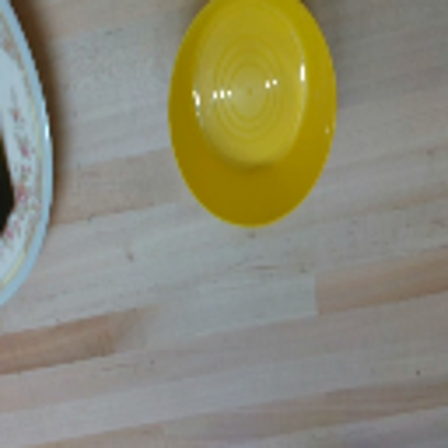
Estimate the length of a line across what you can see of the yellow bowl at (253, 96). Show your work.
Real size ~ 12.1 cm
Edges: (169, 113), (334, 113)
Apparent size = 334 - 169 = 165 px
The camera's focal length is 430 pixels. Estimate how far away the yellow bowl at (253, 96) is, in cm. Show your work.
Distance = focal length * real size / apparent size = 430 * 12.1 / 165 = 31.5 cm
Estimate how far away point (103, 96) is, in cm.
33.6
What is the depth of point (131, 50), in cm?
32.3
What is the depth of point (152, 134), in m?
0.342
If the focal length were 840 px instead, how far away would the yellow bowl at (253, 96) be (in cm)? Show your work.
Distance = focal length * real size / apparent size = 840 * 12.1 / 165 = 61.6 cm
